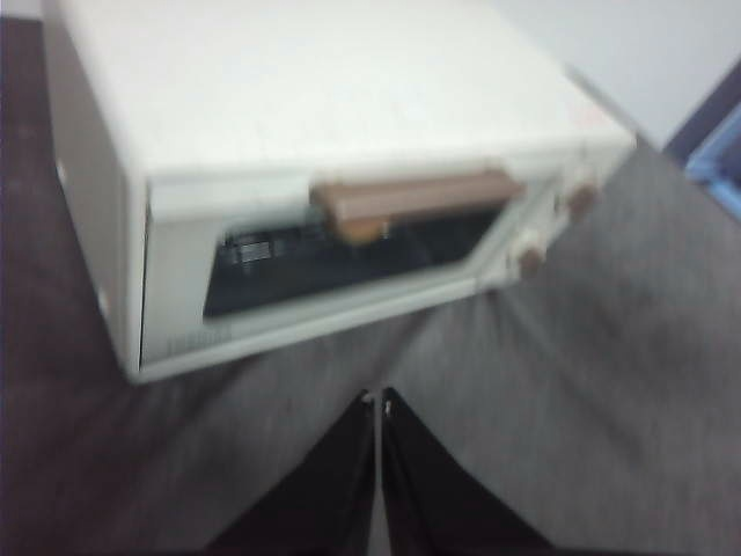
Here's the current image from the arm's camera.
Gripper needs to face the oven at (346,104). What's the shift across and up/down? I need it in millimetres. No need to be exact. Answer in a sentence.
Move the gripper 17 mm to the left and 60 mm up.

How far ahead, along the approach direction, is the oven at (346,104) from the gripper fingers? I need it in millimetres. No need to be exact. Tell me briefly.
The oven at (346,104): 181 mm.

